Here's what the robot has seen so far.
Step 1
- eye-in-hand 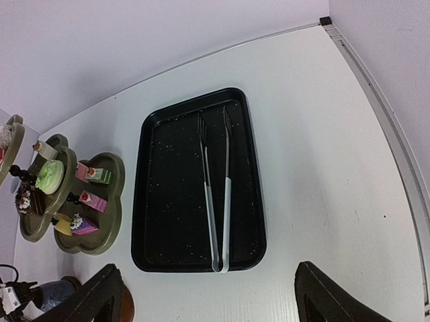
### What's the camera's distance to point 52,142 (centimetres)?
44.6cm

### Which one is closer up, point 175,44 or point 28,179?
point 28,179

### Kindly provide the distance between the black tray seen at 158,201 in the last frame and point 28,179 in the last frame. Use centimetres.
28.1cm

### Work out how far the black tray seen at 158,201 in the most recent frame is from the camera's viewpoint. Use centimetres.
43.4cm

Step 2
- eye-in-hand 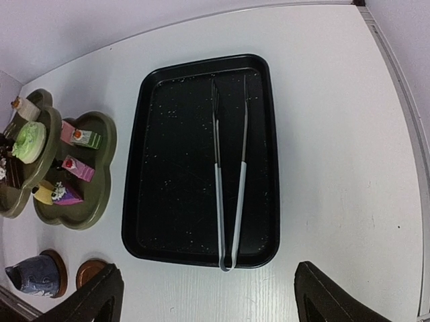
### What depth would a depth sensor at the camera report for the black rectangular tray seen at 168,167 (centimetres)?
37.6cm

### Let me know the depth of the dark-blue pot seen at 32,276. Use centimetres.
31.3cm

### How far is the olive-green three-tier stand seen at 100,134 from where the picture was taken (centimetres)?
43.2cm

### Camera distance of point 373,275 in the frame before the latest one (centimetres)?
24.5cm

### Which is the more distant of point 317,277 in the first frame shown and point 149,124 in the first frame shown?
point 149,124 in the first frame shown

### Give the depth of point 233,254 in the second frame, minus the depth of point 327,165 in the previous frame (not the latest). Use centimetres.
-6.5cm

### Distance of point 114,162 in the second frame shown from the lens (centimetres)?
41.3cm

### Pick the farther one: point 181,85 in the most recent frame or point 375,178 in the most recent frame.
point 181,85 in the most recent frame

